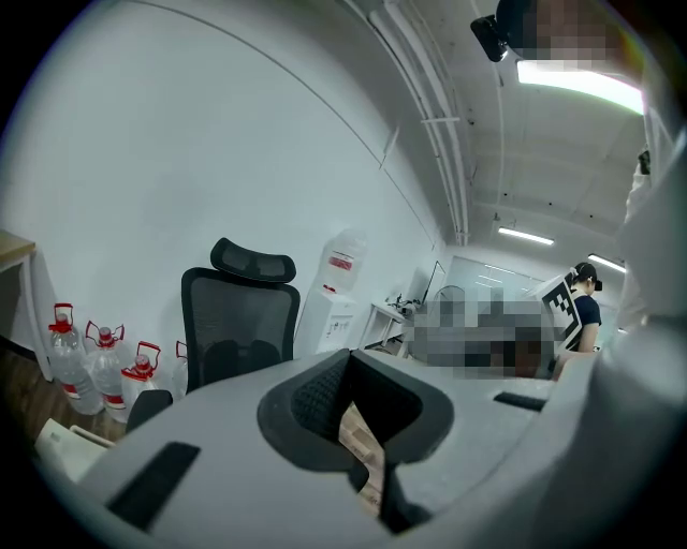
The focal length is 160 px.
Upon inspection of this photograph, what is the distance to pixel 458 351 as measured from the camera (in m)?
0.112

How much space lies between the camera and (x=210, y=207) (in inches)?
24.65

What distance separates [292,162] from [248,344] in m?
1.014

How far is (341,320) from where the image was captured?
3.770 ft

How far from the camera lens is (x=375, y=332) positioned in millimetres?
2270

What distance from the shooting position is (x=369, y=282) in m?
1.809

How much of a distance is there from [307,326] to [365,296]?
86.0 cm

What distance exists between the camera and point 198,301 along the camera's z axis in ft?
1.606

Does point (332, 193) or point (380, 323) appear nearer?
point (332, 193)

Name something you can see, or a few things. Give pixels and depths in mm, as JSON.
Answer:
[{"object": "chair", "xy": [239, 322], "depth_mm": 580}]

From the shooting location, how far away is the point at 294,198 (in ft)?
3.095

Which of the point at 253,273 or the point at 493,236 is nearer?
the point at 253,273

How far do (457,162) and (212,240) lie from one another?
2.500 metres

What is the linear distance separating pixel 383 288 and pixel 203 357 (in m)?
1.963

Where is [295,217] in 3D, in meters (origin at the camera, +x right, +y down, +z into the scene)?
(-0.310, -0.360, 0.984)

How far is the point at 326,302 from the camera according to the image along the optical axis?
3.516ft

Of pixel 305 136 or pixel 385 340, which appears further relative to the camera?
pixel 385 340

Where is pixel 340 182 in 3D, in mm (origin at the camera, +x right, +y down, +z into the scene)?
(-26, -698, 1151)
